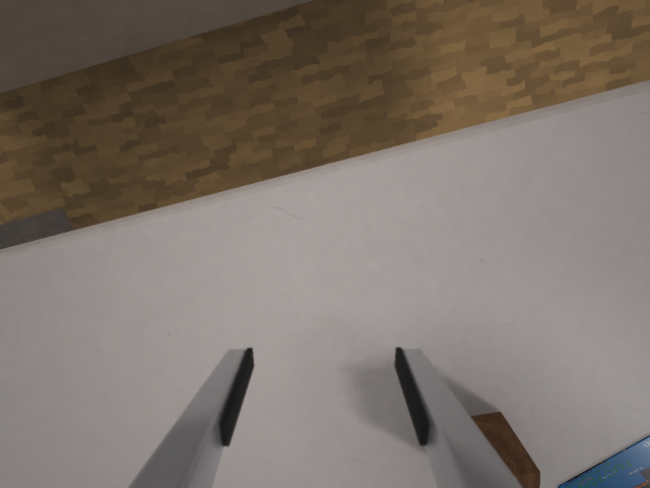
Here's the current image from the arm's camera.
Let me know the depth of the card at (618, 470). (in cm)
Approximately 20.5 centimeters.

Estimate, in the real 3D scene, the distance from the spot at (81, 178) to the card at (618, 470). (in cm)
Approximately 98.5 centimeters.

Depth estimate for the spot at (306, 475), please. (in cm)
Approximately 20.4 centimeters.

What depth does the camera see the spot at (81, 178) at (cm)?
Approximately 75.3 centimeters.

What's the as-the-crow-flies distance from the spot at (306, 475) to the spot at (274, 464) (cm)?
Approximately 2.2 centimeters.

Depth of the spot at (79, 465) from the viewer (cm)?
Approximately 19.9 centimeters.

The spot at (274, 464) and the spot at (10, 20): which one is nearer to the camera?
The spot at (274, 464).

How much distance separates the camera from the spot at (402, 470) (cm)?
Approximately 20.4 centimeters.

